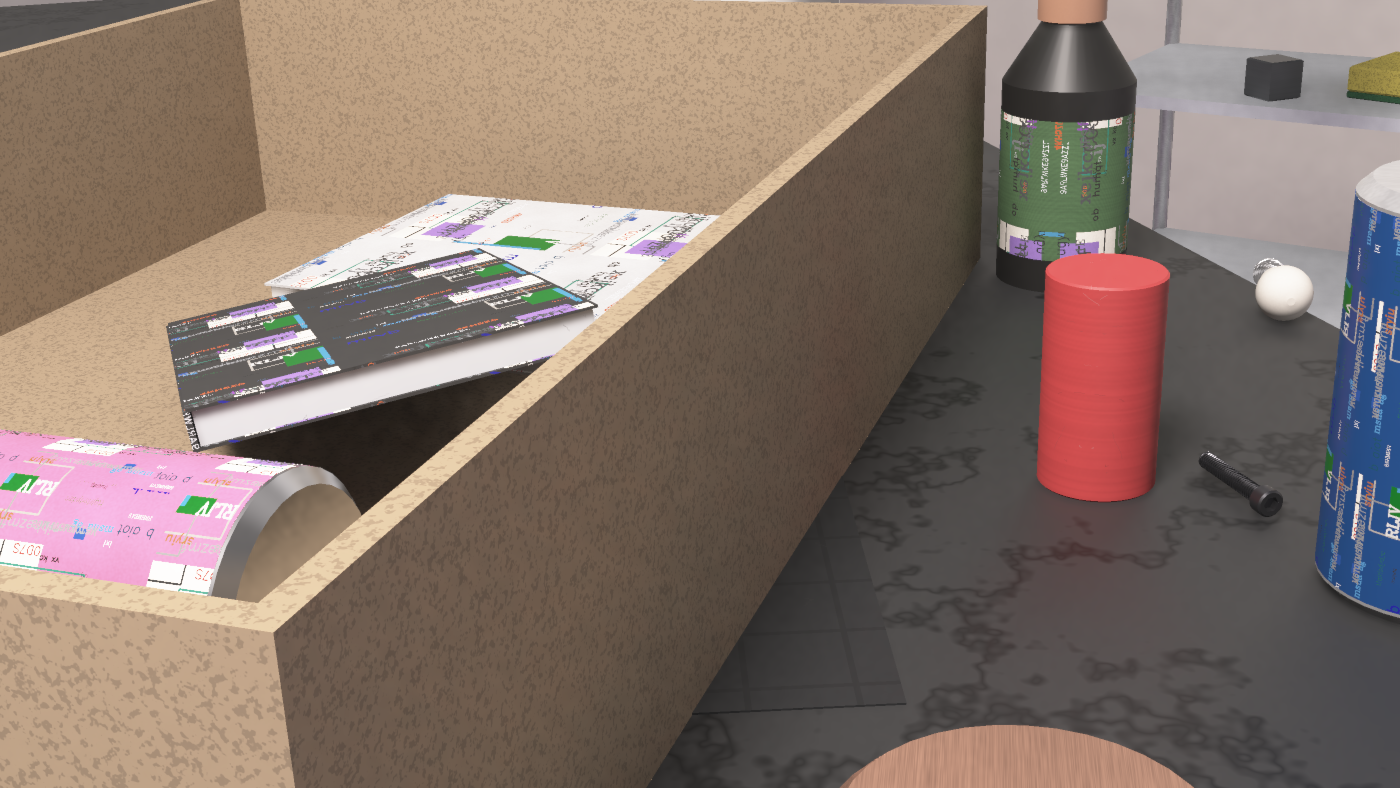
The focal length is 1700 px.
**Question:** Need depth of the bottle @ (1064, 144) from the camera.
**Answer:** 29.2 inches

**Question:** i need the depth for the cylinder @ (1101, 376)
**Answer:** 21.4 inches

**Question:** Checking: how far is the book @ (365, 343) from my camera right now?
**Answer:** 21.5 inches

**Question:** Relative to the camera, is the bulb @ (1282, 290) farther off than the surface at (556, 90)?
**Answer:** no

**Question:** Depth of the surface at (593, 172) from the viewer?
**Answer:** 34.0 inches

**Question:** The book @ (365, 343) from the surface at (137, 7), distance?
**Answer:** 51.2 inches

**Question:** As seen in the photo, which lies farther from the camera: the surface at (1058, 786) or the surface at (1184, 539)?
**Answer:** the surface at (1184, 539)

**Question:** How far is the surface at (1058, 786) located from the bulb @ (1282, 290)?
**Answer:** 16.2 inches

